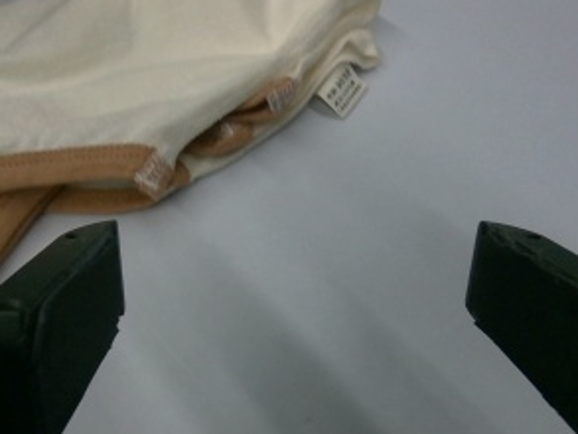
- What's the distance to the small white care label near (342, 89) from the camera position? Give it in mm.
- 170 millimetres.
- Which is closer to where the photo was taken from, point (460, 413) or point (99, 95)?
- Point (460, 413).
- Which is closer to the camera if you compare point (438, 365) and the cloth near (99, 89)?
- Point (438, 365).
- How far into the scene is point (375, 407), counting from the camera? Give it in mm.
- 124 millimetres.
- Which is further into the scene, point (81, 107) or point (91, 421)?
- Point (81, 107).
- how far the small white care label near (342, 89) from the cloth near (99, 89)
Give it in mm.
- 103 millimetres.
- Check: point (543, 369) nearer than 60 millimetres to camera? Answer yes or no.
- No.
